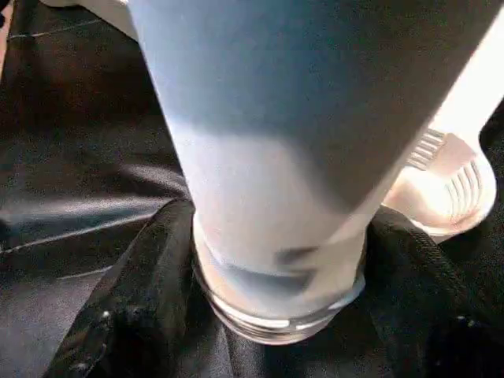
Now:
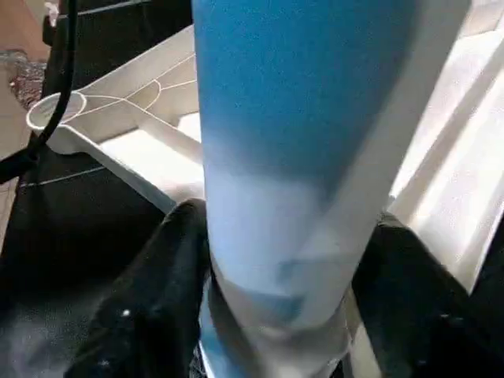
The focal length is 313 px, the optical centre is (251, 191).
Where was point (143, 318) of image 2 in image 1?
on the gripper
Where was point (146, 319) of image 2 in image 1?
on the gripper
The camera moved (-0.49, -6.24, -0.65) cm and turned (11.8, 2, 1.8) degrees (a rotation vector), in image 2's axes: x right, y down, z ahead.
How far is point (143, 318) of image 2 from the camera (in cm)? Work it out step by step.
Match in image 1: it moves with the camera, so can't triangulate
Estimated depth ≈ 5.8 cm
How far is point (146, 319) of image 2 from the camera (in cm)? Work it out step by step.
Match in image 1: it moves with the camera, so can't triangulate
Estimated depth ≈ 5.8 cm
